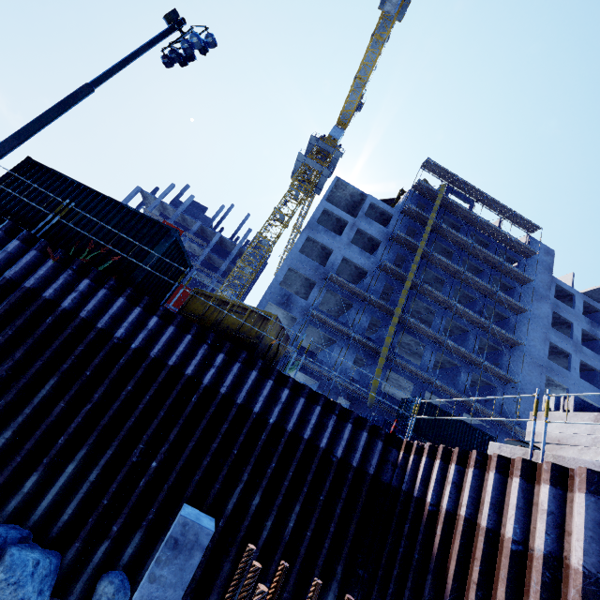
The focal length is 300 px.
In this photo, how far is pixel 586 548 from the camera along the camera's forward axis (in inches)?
152

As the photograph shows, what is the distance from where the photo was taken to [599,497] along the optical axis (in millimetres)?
4059

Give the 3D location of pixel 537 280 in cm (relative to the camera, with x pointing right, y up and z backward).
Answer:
(2763, 223, -3488)

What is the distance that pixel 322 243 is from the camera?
95.7 feet

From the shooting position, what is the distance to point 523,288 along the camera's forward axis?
3391 centimetres

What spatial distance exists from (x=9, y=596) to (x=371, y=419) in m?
18.0

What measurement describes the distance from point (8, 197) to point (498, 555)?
15549 millimetres

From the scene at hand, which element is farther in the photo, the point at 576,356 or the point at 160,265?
the point at 576,356

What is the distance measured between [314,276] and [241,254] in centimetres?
3148

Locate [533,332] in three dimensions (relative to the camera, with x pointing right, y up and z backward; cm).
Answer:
(2502, -346, -3209)

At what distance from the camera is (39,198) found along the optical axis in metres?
9.87

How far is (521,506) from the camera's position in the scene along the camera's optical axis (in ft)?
15.9

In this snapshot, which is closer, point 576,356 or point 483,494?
point 483,494

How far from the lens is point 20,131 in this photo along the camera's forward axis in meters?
9.50

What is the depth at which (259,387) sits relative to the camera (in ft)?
26.7

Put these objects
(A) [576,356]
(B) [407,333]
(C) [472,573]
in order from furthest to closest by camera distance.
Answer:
1. (A) [576,356]
2. (B) [407,333]
3. (C) [472,573]

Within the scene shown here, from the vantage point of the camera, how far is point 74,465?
6.52 m

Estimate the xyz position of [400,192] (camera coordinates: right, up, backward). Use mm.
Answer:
(11926, 12702, -35500)

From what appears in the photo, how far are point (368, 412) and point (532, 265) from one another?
27.7m

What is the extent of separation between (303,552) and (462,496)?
388cm

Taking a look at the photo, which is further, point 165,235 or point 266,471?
point 165,235

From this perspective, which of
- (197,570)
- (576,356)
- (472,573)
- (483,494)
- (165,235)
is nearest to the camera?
(472,573)

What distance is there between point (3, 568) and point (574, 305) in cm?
4803
